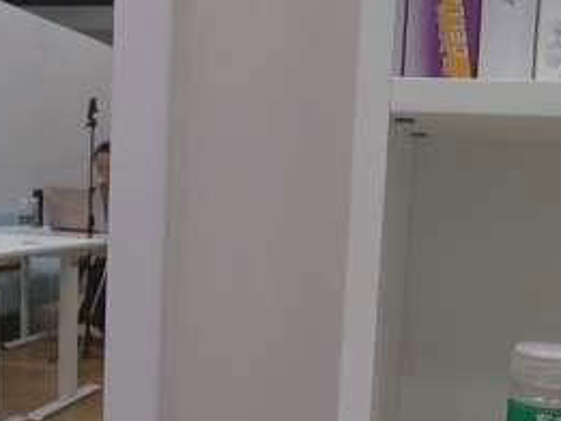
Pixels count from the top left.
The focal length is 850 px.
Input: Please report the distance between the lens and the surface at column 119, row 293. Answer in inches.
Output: 29.5 inches.
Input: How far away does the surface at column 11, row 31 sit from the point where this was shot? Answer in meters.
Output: 5.882 meters.
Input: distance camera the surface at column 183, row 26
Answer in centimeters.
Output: 74.1 centimeters.
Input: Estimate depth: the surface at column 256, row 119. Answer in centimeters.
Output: 72.9 centimeters.
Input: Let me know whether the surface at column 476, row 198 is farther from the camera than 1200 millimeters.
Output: No.
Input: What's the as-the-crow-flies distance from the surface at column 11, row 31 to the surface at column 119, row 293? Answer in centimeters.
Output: 556.7 centimeters.
